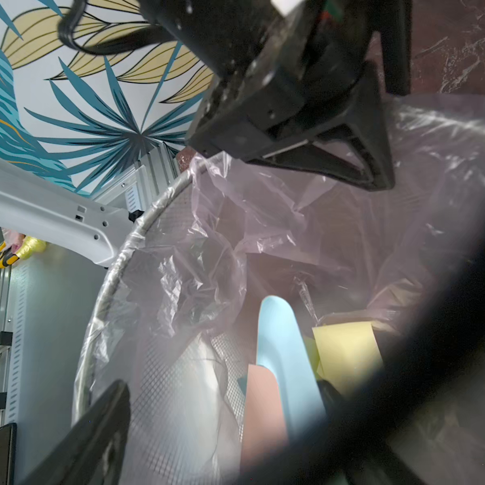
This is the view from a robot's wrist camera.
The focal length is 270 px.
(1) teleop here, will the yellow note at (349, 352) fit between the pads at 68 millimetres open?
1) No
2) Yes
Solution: 2) Yes
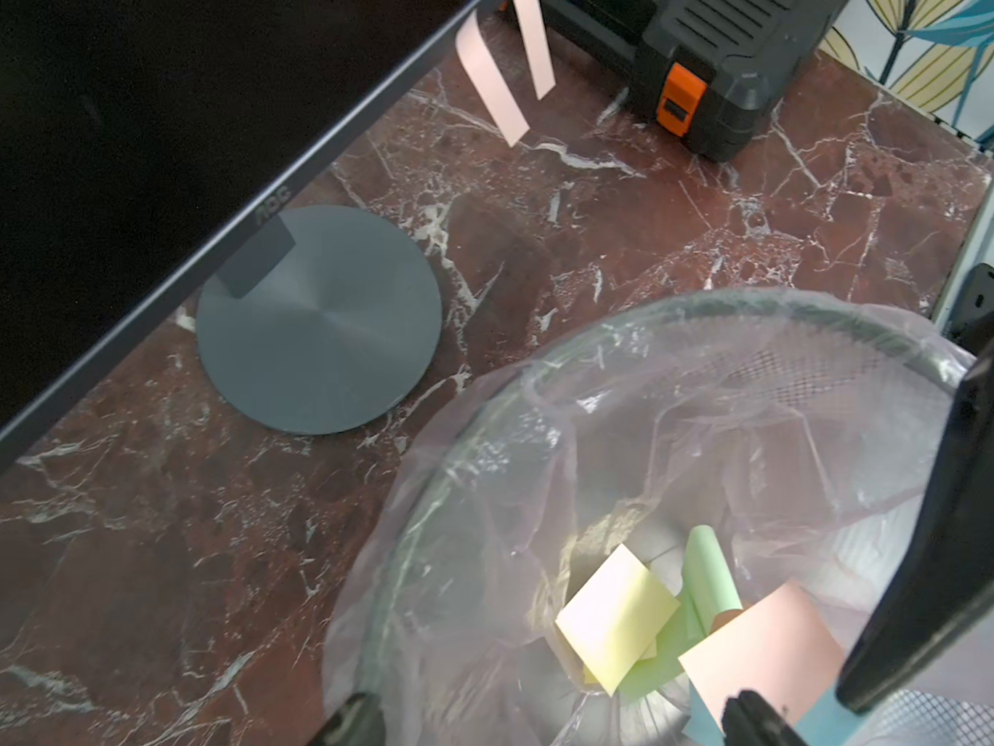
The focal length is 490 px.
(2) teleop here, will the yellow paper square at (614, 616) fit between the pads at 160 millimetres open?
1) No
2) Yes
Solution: 2) Yes
